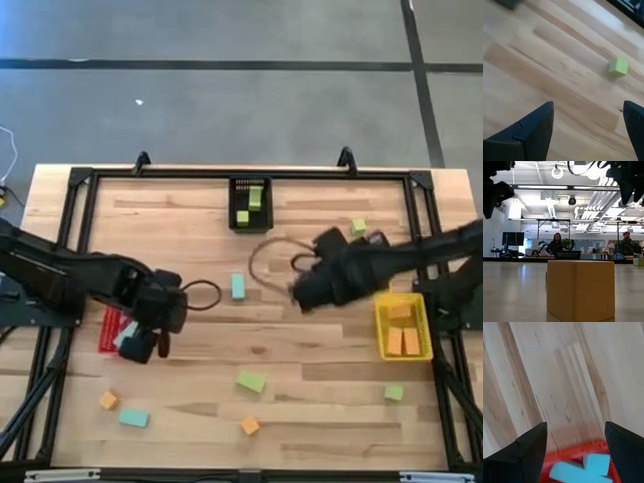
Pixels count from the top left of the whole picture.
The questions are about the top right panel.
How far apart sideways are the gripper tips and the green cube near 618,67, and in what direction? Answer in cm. 8 centimetres right
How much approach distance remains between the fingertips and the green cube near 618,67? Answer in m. around 0.22 metres
